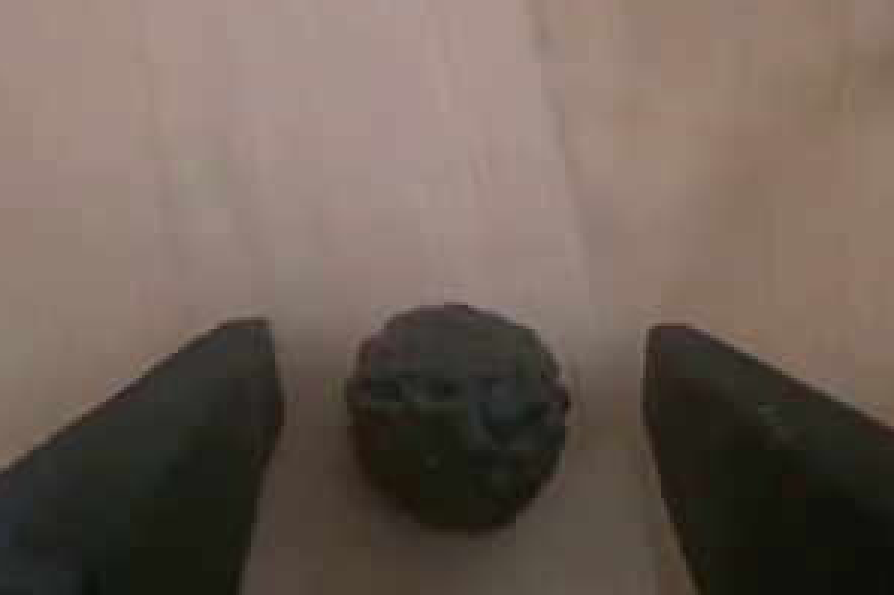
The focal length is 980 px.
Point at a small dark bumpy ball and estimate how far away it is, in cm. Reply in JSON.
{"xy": [454, 391], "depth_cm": 10.1}
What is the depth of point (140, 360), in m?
0.109
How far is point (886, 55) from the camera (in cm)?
12.5
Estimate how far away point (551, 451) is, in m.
0.101
